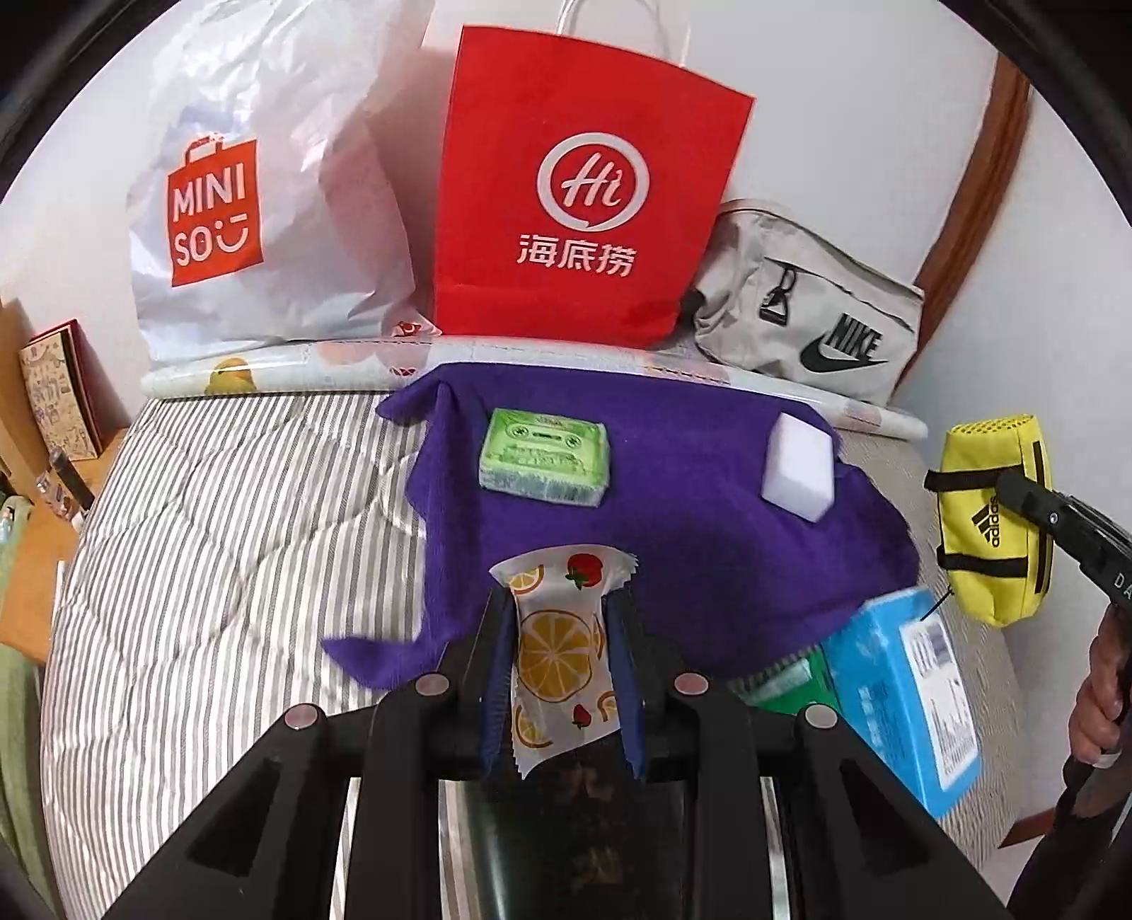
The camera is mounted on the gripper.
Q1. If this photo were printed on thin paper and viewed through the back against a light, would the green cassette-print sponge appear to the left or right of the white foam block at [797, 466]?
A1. right

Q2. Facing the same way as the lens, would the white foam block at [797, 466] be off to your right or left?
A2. right

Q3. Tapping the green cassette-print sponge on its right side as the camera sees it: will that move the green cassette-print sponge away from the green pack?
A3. yes

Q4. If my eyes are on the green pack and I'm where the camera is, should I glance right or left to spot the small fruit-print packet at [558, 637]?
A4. left

